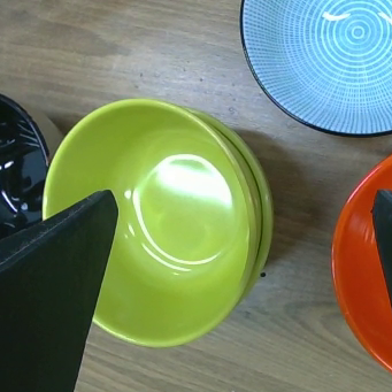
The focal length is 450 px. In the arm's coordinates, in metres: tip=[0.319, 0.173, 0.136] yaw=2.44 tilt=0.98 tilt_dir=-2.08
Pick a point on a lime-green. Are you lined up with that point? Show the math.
Lime-green: pixel (160, 232)
Spot straight below the gripper: (305, 191)
Gap right in the picture ≈ -0.076 m
Gap up in the picture ≈ -0.022 m
Picture right, in the arm's axes = (cos(yaw), sin(yaw)) = (cos(2.44), sin(2.44)) = (-0.764, 0.645)
Picture up, in the arm's axes = (-sin(yaw), cos(yaw)) = (-0.645, -0.764)
Move = gap right × picture right + gap up × picture up = -0.076 × (-0.764, 0.645) + (-0.022) × (-0.645, -0.764) = (0.072, -0.032) m
Target = tip + move = (0.319, 0.173) + (0.072, -0.032) = (0.391, 0.141) m
Length of the move = √(0.072² + (-0.032)²) = 0.079 m
Lined up (within 0.02 m)? 0.079 ≥ 0.02, so no
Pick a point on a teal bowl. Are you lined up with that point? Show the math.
Teal bowl: pixel (367, 7)
Spot straight below the gripper: (305, 191)
Gap right in the picture ≈ 0.038 m
Gap up in the picture ≈ 0.099 m
Picture right, in the arm's axes = (cos(yaw), sin(yaw)) = (cos(2.44), sin(2.44)) = (-0.764, 0.645)
Picture up, in the arm's axes = (-sin(yaw), cos(yaw)) = (-0.645, -0.764)
Move = gap right × picture right + gap up × picture up = 0.038 × (-0.764, 0.645) + 0.099 × (-0.645, -0.764) = (-0.093, -0.051) m
Target = tip + move = (0.319, 0.173) + (-0.093, -0.051) = (0.226, 0.122) m
Length of the move = √((-0.093)² + (-0.051)²) = 0.106 m
Lined up (within 0.02 m)? 0.106 ≥ 0.02, so no
